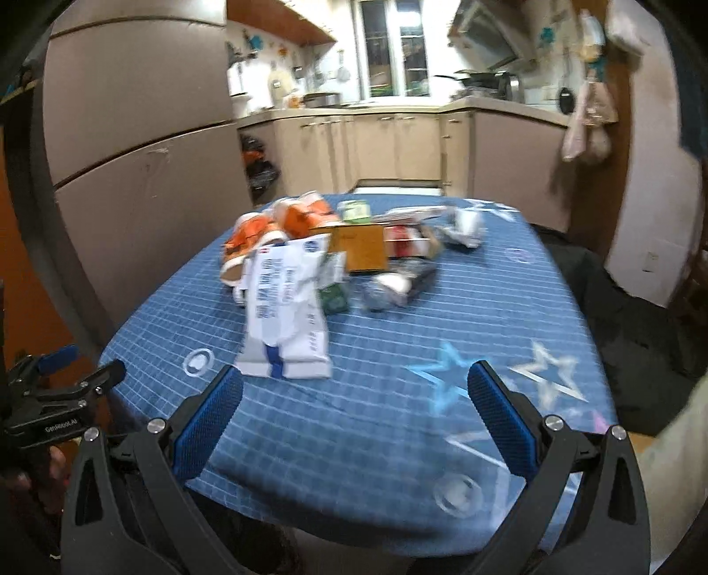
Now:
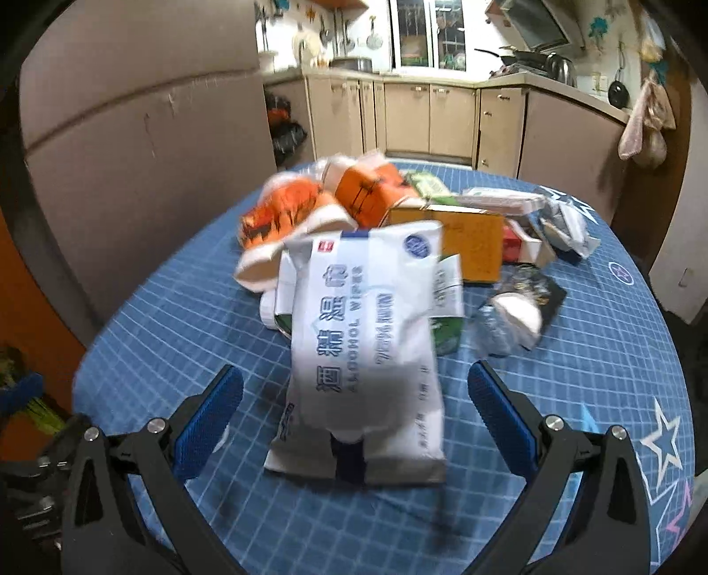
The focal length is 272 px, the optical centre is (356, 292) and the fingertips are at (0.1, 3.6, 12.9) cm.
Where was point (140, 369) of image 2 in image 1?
[155, 340]
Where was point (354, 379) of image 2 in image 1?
[274, 310]
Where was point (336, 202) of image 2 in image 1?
[280, 228]
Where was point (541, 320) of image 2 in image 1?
[408, 286]
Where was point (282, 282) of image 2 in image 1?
[244, 274]
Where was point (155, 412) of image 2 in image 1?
[167, 359]
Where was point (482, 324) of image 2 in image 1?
[364, 292]
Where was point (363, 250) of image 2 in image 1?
[282, 251]
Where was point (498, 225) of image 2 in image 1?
[384, 231]
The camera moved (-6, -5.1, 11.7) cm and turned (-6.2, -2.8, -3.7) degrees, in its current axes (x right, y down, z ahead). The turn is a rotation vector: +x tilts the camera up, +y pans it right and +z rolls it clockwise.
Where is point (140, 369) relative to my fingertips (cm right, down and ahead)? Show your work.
In image 1: (155, 340)
Lens distortion: too large to triangulate
Estimated depth ≈ 16.6 cm
Right of the camera ≈ -18.1 cm
Down from the camera ≈ 6.5 cm
From the fingertips = (right, down, depth) - fingertips = (-18.1, 6.5, 16.6) - (0.1, 3.6, 12.9) = (-18.2, 2.9, 3.7) cm
Would closing now pinch that exact spot? no
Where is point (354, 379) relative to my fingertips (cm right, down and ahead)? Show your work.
In image 1: (274, 310)
Lens distortion: small
Corrected for the turn = (274, 310) rotated by (6.2, 2.8, 3.7) degrees = (288, 276)
Parallax in y = 276 - 379 = -103 px
Pixels from centre = 276 - 292 = -16 px
Depth = (focal length × move down - pixels from centre × move ahead) / parallax = (272 × (-5.1) - (-16) × 11.7) / (-103) = (-1387.2 - (-187.2)) / (-103) = -1200 / (-103) = 11.7 cm
Right of the camera ≈ -0.1 cm
Down from the camera ≈ 3.9 cm
From the fingertips = (right, down, depth) - fingertips = (-0.1, 3.9, 11.7) - (0.1, 3.6, 12.9) = (-0.2, 0.3, -1.2) cm
Would closing now pinch that exact spot? yes
